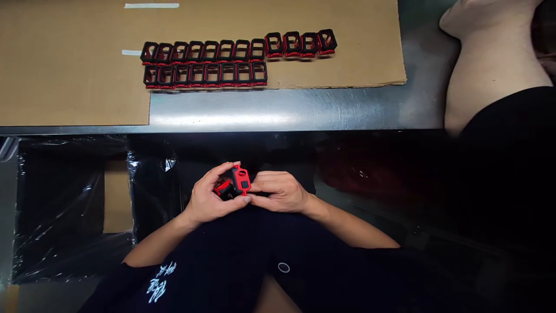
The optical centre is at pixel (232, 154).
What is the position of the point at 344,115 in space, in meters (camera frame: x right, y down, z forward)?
(0.235, -0.108, 0.289)

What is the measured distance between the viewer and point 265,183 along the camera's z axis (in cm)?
21.1

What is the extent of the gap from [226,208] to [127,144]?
1.257 ft

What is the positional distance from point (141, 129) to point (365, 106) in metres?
0.483

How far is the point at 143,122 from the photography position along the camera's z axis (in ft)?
0.966

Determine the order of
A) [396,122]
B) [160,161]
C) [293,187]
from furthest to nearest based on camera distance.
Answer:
[160,161], [396,122], [293,187]

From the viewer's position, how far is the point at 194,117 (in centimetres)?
29.6

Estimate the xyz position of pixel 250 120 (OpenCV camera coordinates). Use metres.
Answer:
(0.039, -0.094, 0.292)

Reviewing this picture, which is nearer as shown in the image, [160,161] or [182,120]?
[182,120]

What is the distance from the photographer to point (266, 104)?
0.294m

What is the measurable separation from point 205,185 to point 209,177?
1.7cm

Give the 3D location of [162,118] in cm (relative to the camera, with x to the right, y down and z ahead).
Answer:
(-15.2, -10.1, 29.8)

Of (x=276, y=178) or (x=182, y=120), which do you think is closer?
(x=276, y=178)

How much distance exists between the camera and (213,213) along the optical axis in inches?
8.10

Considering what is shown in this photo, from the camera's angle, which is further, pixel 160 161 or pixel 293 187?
pixel 160 161

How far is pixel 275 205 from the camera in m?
0.212

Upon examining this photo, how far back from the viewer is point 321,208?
0.754 feet

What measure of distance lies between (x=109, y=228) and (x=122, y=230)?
64 millimetres

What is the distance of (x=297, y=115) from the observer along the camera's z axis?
0.948 ft

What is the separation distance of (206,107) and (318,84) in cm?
24.7

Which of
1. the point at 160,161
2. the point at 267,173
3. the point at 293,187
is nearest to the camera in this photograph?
the point at 293,187

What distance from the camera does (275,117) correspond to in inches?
11.45

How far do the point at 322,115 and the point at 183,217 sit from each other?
1.227 feet
